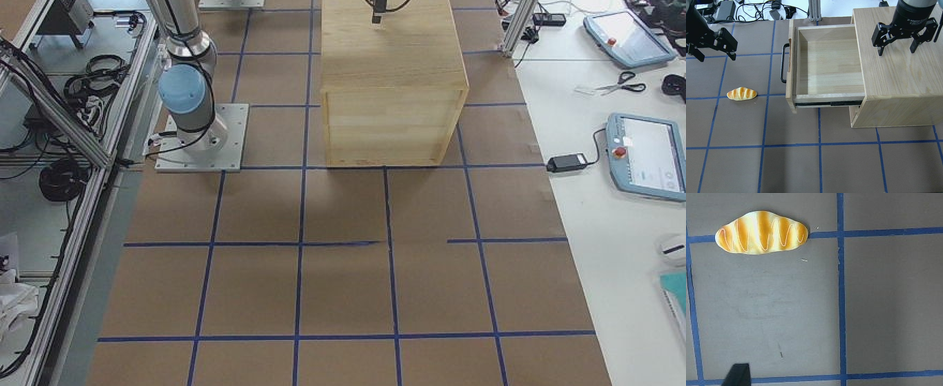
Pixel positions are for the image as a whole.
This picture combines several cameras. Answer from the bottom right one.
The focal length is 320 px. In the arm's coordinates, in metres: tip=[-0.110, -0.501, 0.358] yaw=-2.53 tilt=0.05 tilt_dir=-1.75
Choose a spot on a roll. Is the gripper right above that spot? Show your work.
Roll: pixel (763, 234)
Spot straight below the gripper: (829, 274)
Error right in the image ≈ -0.096 m
Error up in the image ≈ 0.065 m
Image right, in the arm's axes = (cos(yaw), sin(yaw)) = (cos(-2.53), sin(-2.53)) = (-0.819, -0.574)
Image up, in the arm's axes = (-sin(yaw), cos(yaw)) = (0.574, -0.819)
Move = error right × image right + error up × image up = -0.096 × (-0.819, -0.574) + 0.065 × (0.574, -0.819) = (0.116, 0.002) m
New position = tip + move = (-0.110, -0.501) + (0.116, 0.002) = (0.006, -0.499) m
Distance to move = √(0.116² + 0.002²) = 0.116 m
Lined up (within 0.02 m)? 0.116 ≥ 0.02, so no
